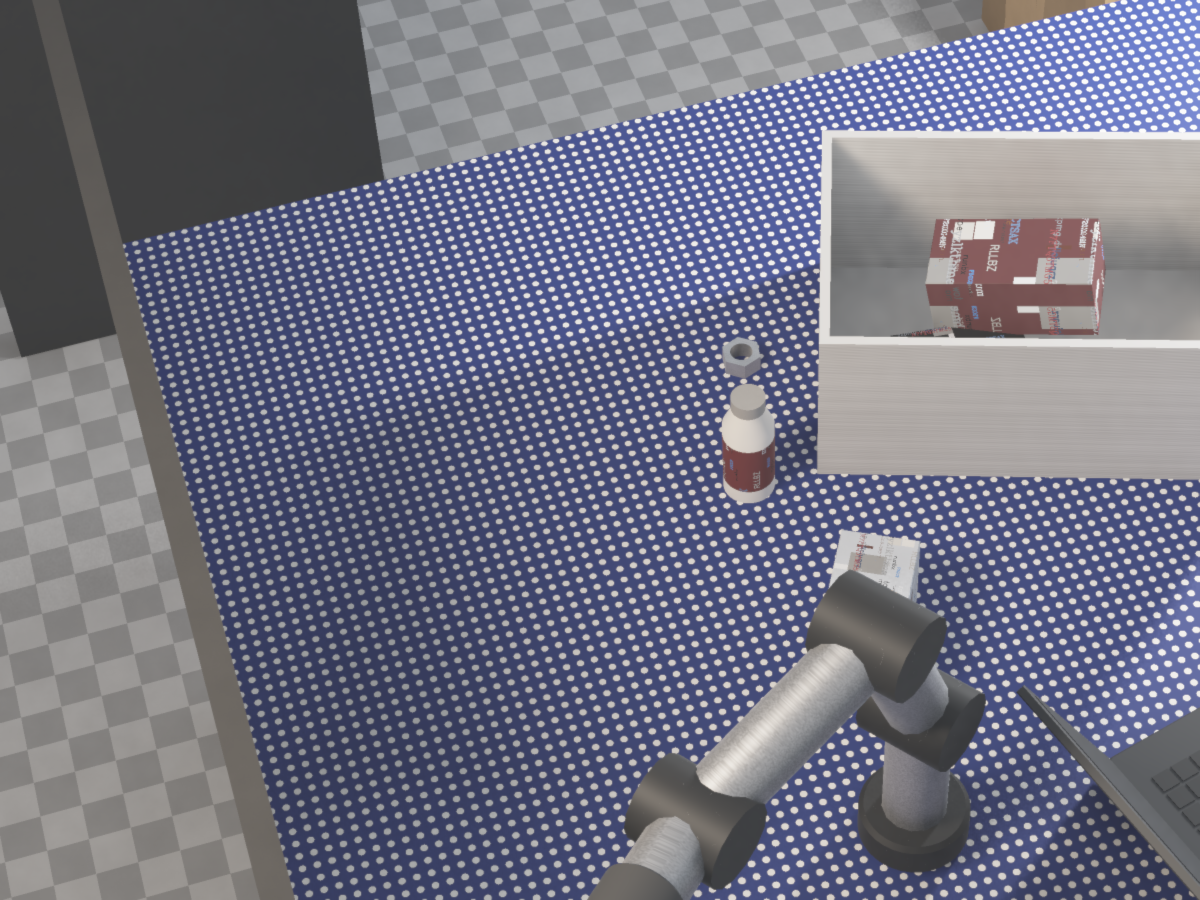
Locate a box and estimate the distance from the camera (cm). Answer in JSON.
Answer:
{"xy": [1017, 275], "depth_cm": 235.4}

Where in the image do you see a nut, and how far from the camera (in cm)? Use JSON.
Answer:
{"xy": [741, 350], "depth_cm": 249.7}

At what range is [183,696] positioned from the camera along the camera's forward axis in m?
3.247

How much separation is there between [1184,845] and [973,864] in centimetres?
16.4

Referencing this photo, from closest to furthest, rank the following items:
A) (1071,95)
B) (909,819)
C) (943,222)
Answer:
(909,819) → (943,222) → (1071,95)

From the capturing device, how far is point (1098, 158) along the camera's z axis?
96.01 inches

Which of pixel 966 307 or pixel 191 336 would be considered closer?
pixel 966 307

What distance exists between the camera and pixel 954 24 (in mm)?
3956

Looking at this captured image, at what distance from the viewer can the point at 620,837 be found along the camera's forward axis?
2.174m

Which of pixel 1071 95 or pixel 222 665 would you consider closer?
pixel 222 665

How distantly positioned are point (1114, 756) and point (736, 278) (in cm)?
62.7

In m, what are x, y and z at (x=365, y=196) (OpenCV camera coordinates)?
(-0.230, -0.248, 2.664)

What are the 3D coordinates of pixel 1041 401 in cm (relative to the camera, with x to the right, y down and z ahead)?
(37.6, -4.1, 231.6)

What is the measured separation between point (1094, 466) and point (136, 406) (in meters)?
0.906

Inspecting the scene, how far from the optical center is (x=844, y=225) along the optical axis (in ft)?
8.277

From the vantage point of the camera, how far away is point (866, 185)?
2482 mm

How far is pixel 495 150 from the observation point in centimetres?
383.3

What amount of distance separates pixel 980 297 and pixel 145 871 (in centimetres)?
127.0

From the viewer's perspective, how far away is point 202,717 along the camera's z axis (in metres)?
3.226
